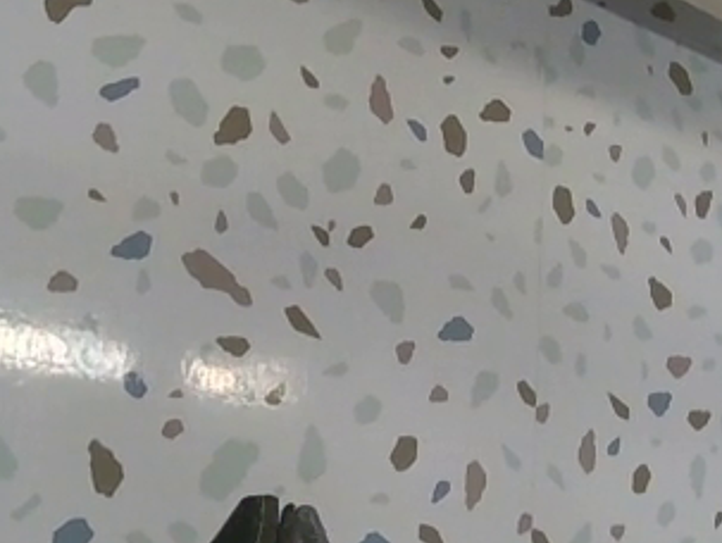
Looking through the camera, point (394, 53) is about 41 cm away.
Seen from the camera, point (27, 453) lies at a depth of 29 cm.
A straight line from point (27, 453) to point (394, 53) would be 23 cm long.
Compared with point (151, 398), point (546, 13) is farther from the lens by 16 cm.
Of point (413, 32) and point (165, 125), the one with the larger depth is point (413, 32).
